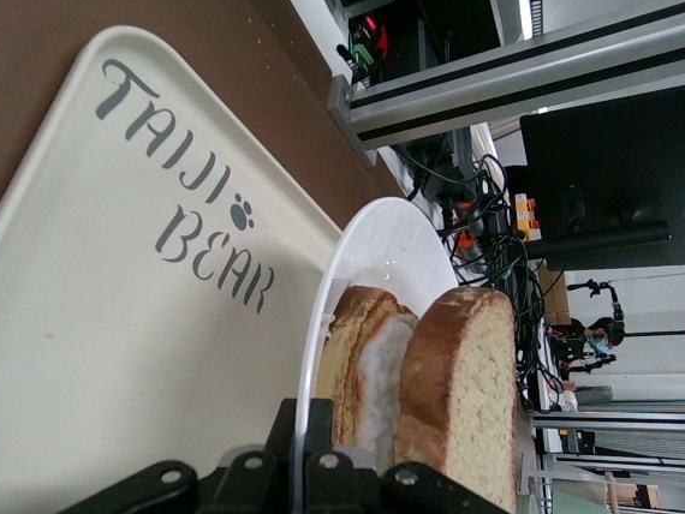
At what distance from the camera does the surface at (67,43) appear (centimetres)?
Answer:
I'd say 17.2 centimetres.
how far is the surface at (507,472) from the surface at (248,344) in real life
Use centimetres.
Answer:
13.8 centimetres or so.
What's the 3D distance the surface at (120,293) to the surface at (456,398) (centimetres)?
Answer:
Estimated: 13.0 centimetres.
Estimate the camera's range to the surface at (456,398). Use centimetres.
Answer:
16.4 centimetres.
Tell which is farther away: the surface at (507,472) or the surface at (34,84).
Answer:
I'd go with the surface at (507,472).
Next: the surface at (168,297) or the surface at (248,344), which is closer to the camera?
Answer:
It's the surface at (168,297).
